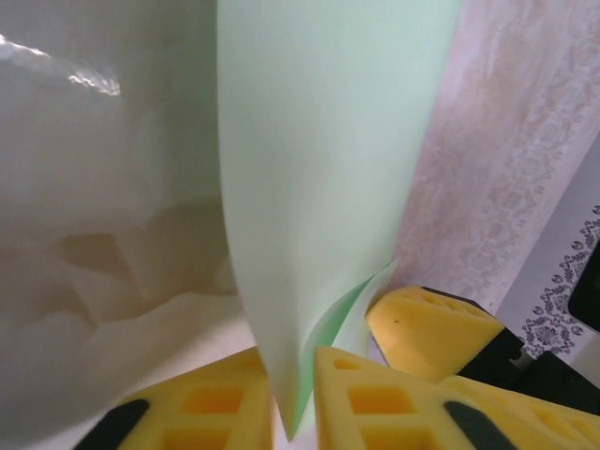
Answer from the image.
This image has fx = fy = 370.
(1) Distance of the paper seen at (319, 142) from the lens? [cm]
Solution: It's about 9.3 centimeters away.
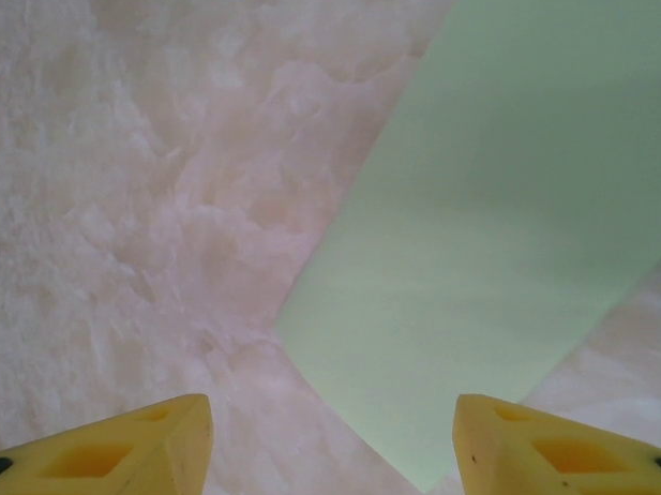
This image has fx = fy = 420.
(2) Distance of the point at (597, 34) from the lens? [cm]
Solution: It's about 12.1 centimeters away.
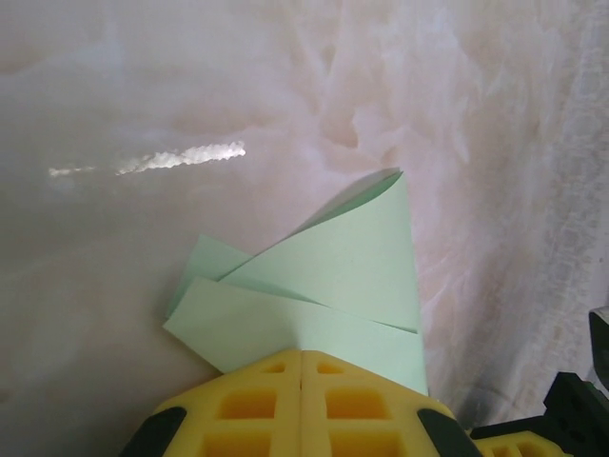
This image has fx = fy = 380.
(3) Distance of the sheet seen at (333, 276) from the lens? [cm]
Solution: It's about 10.1 centimeters away.
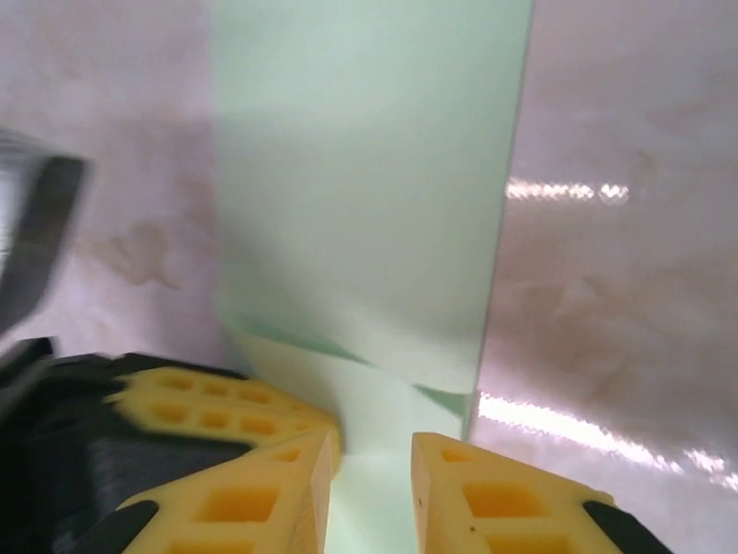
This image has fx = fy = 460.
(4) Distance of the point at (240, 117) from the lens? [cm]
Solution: It's about 13.3 centimeters away.
